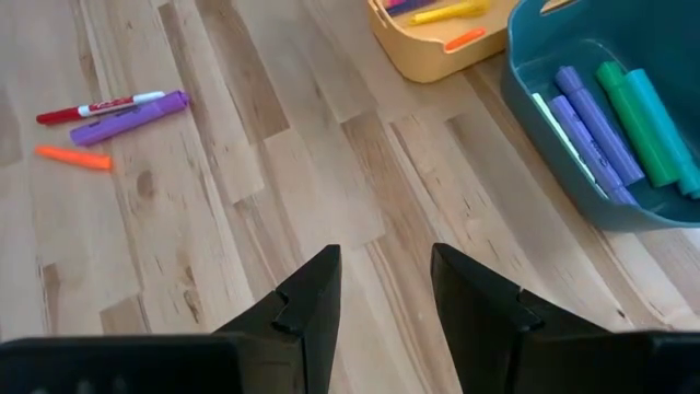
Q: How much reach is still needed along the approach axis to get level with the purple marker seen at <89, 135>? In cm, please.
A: The purple marker seen at <89, 135> is 26.0 centimeters ahead.
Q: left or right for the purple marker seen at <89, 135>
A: For the purple marker seen at <89, 135>, it's left.
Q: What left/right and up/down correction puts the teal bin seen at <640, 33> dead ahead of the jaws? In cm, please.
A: Go 24.4 centimeters right and 8.2 centimeters up.
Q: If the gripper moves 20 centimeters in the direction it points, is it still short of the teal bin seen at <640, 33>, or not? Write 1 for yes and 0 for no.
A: 1
